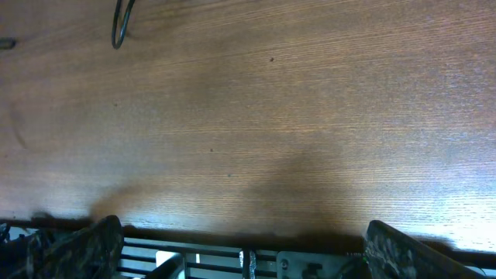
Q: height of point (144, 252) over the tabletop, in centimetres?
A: 1.9 centimetres
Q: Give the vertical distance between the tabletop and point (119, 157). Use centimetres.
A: 0.0 centimetres
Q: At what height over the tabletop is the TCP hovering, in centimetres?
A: 23.1 centimetres
